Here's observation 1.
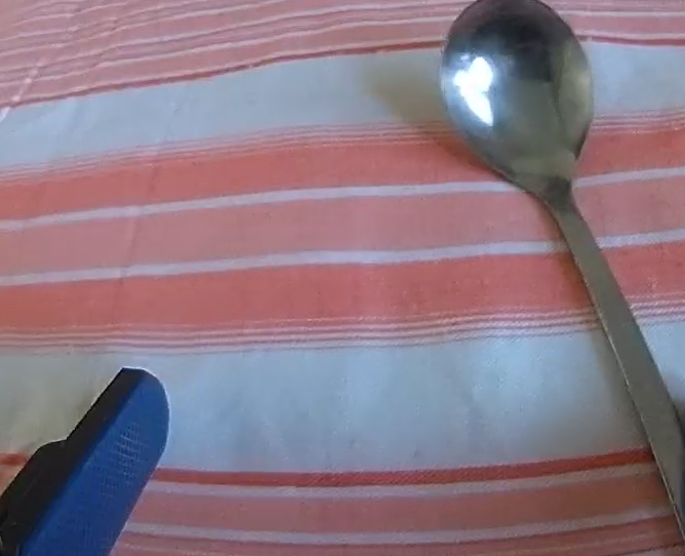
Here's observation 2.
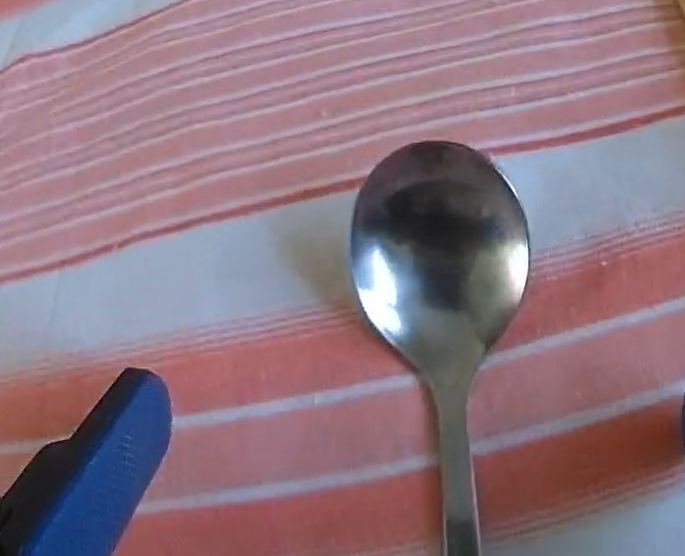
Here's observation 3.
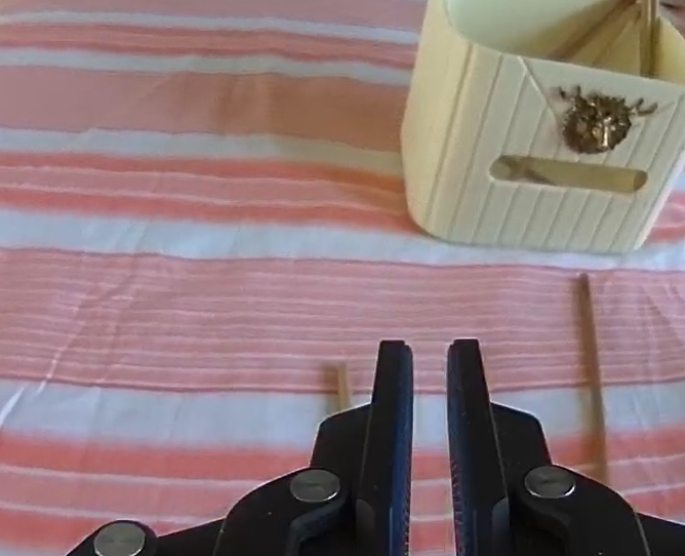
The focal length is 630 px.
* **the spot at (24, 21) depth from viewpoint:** 0.490 m
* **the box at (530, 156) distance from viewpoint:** 0.321 m
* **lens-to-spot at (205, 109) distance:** 0.425 m
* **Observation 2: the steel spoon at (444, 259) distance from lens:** 0.118 m
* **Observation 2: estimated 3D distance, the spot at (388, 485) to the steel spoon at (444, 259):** 0.045 m
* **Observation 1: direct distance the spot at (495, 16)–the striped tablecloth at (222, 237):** 0.079 m
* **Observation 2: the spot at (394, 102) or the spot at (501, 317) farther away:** the spot at (394, 102)
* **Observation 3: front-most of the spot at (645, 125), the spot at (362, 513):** the spot at (362, 513)
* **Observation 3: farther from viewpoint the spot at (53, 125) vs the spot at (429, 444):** the spot at (53, 125)
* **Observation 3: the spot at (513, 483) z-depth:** 0.080 m
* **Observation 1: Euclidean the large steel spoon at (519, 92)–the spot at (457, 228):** 0.032 m
